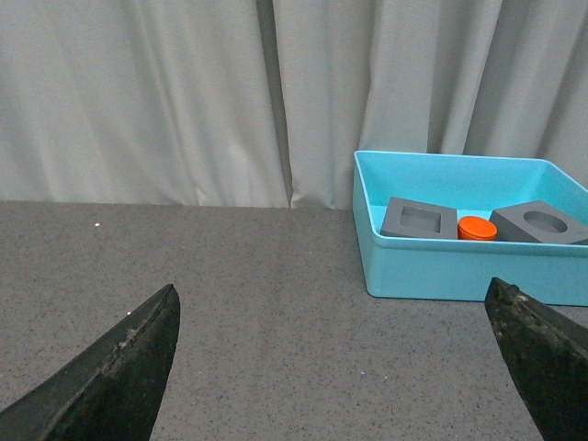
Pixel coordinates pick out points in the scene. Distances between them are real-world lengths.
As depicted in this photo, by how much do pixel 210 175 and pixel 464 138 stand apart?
417 millimetres

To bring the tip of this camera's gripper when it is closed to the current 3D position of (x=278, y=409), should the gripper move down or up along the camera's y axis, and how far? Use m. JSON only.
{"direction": "down", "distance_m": 0.155}

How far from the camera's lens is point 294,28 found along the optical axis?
475 millimetres

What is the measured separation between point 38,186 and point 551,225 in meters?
0.800

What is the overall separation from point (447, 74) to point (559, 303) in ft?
1.145

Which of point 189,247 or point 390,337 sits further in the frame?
point 189,247

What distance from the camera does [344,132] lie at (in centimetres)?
58.4

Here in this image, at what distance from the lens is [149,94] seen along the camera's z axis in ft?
1.786

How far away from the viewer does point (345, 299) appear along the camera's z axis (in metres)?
0.465

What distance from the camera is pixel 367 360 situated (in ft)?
1.283

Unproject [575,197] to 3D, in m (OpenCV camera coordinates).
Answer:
(0.414, -0.042, 0.532)

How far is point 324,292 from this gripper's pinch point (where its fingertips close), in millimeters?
381

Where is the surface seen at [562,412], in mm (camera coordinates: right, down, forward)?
(56, 39, 76)

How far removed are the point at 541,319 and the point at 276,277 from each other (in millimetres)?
427

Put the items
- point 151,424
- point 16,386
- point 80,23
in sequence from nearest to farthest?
point 151,424
point 16,386
point 80,23

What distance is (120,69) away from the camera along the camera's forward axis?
51.6cm

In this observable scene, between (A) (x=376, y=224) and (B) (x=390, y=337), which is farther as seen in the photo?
(A) (x=376, y=224)

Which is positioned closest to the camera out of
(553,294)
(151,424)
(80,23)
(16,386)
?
(151,424)

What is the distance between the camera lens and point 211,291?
0.472m

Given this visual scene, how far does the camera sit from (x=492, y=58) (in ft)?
1.751

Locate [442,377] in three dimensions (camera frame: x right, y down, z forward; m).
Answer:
(0.154, 0.156, 0.376)

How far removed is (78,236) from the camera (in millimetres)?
561

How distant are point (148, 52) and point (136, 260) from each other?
11.60 inches

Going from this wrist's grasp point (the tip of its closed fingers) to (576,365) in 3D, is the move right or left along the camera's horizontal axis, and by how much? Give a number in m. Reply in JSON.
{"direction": "right", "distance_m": 0.046}

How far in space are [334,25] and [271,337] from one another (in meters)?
0.413

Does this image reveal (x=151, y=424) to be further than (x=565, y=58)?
No

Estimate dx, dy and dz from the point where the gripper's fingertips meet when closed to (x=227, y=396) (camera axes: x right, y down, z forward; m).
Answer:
(-0.074, 0.147, 0.253)
